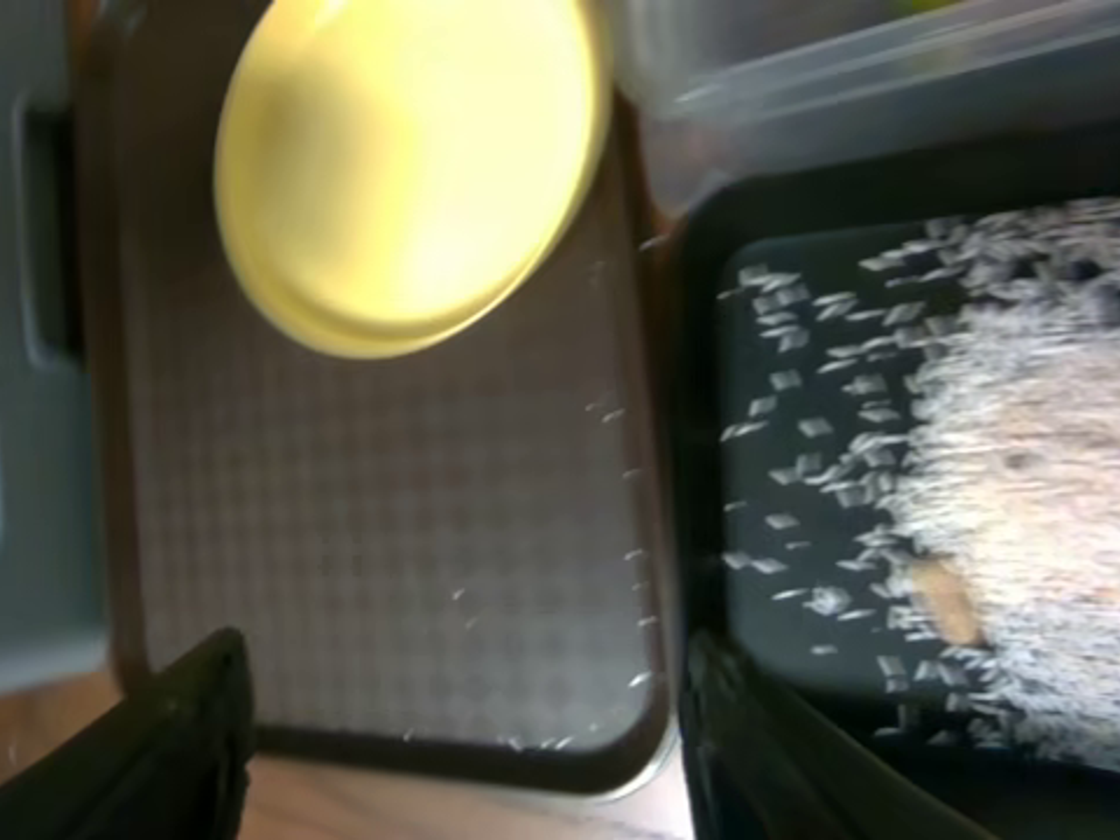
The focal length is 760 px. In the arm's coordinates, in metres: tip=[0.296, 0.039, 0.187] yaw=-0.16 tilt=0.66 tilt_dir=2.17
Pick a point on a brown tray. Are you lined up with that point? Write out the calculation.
Brown tray: at (383, 512)
Where the gripper would land if it went straight down: (718, 532)
Offset right in the image ≈ -0.142 m
Offset up in the image ≈ 0.000 m
Image right, in the arm's axes = (cos(yaw), sin(yaw)) = (cos(-0.16), sin(-0.16)) = (0.987, -0.159)
Image up, in the arm's axes = (-sin(yaw), cos(yaw)) = (0.159, 0.987)
Move = offset right × image right + offset up × image up = -0.142 × (0.987, -0.159) + 0.000 × (0.159, 0.987) = (-0.140, 0.023) m
New position = tip + move = (0.296, 0.039) + (-0.140, 0.023) = (0.156, 0.062) m
Length of the move = √((-0.140)² + 0.023²) = 0.142 m
Lined up (within 0.02 m)? 0.142 ≥ 0.02, so no
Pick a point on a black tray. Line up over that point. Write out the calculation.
Black tray: at (794, 222)
Where the gripper would land if it went straight down: (718, 532)
Offset right in the image ≈ 0.027 m
Offset up in the image ≈ 0.106 m
Image right, in the arm's axes = (cos(yaw), sin(yaw)) = (cos(-0.16), sin(-0.16)) = (0.987, -0.159)
Image up, in the arm's axes = (-sin(yaw), cos(yaw)) = (0.159, 0.987)
Move = offset right × image right + offset up × image up = 0.027 × (0.987, -0.159) + 0.106 × (0.159, 0.987) = (0.044, 0.100) m
New position = tip + move = (0.296, 0.039) + (0.044, 0.100) = (0.340, 0.139) m
Length of the move = √(0.044² + 0.100²) = 0.109 m
Lined up before moving (within 0.02 m)? 0.109 ≥ 0.02, so no
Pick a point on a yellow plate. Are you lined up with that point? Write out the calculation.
Yellow plate: at (414, 117)
Where the gripper would land if it went straight down: (718, 532)
Offset right in the image ≈ -0.125 m
Offset up in the image ≈ 0.172 m
Image right, in the arm's axes = (cos(yaw), sin(yaw)) = (cos(-0.16), sin(-0.16)) = (0.987, -0.159)
Image up, in the arm's axes = (-sin(yaw), cos(yaw)) = (0.159, 0.987)
Move = offset right × image right + offset up × image up = -0.125 × (0.987, -0.159) + 0.172 × (0.159, 0.987) = (-0.096, 0.190) m
New position = tip + move = (0.296, 0.039) + (-0.096, 0.190) = (0.200, 0.229) m
Length of the move = √((-0.096)² + 0.190²) = 0.213 m
Lined up (within 0.02 m)? 0.213 ≥ 0.02, so no
